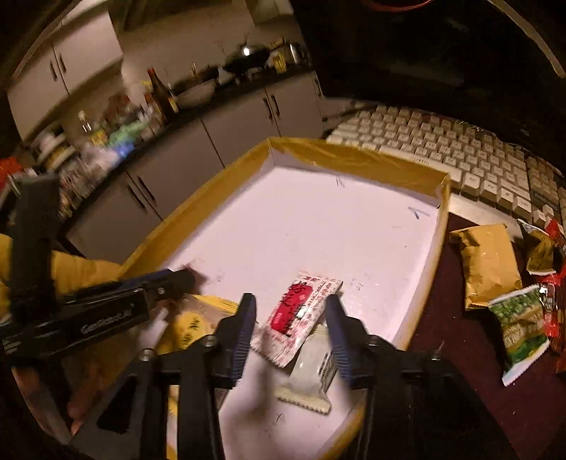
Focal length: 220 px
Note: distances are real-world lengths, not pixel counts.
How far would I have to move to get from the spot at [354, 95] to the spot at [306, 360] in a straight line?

approximately 38.0 centimeters

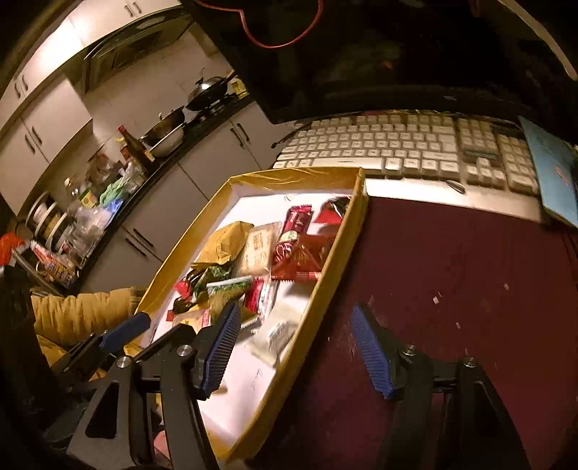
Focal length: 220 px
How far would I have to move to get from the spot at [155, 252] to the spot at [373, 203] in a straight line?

approximately 94.9 centimeters

